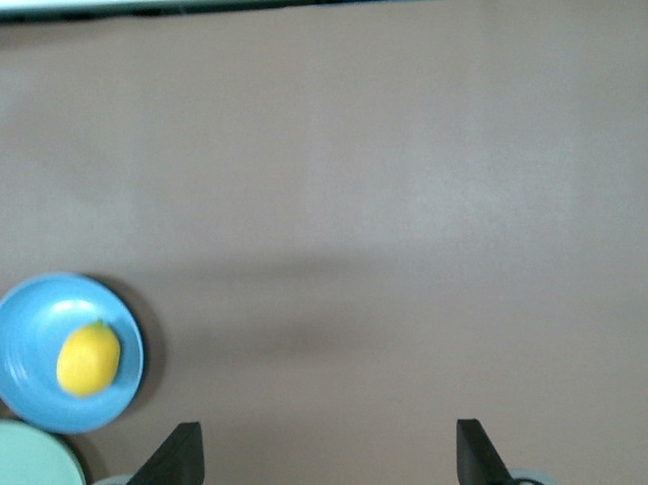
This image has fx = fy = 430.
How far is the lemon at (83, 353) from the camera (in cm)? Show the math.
Actual span ≈ 7.7 cm
Endpoints: (73, 332), (102, 389)
Span in pixels = √((102 − 73)² + (389 − 332)²) = 64 px
Depth = focal length × actual span / span in pixels = 430 × 7.7 / 64 = 51.7 cm
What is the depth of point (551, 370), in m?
0.537
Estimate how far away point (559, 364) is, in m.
0.536
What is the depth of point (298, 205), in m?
0.529
